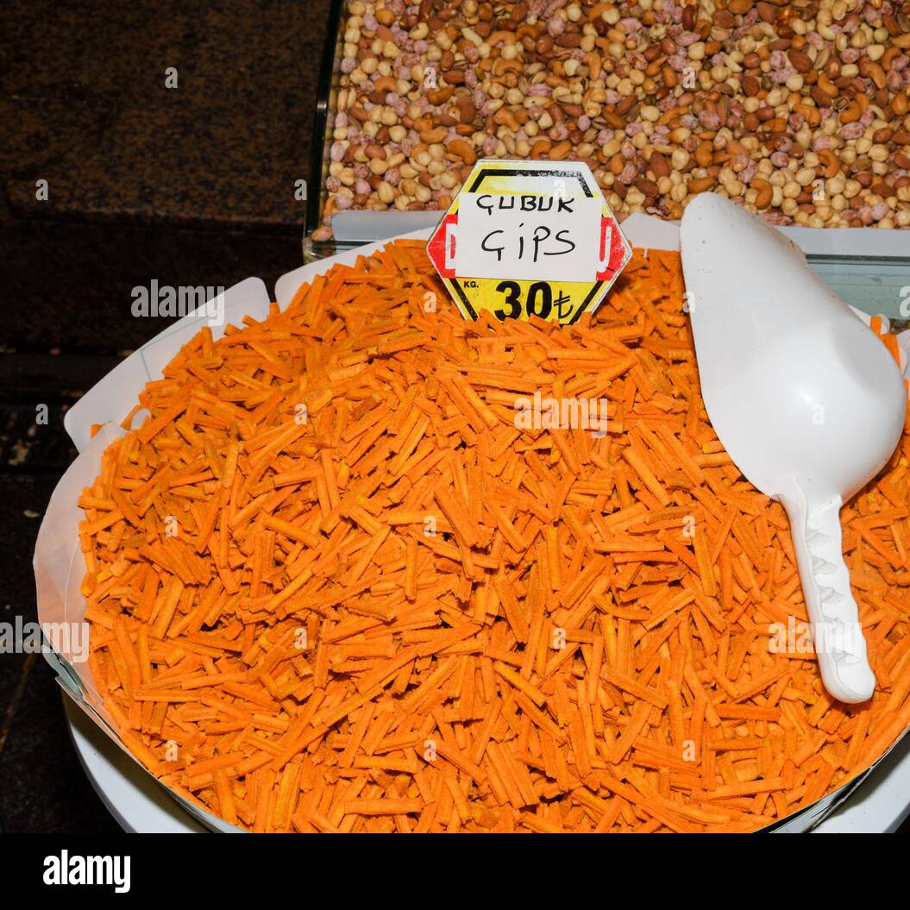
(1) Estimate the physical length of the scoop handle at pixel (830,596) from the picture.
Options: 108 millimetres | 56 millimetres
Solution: 108 millimetres
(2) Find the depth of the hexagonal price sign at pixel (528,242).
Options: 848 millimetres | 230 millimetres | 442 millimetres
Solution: 848 millimetres
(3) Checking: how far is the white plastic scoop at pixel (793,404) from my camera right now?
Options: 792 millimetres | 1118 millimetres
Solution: 792 millimetres
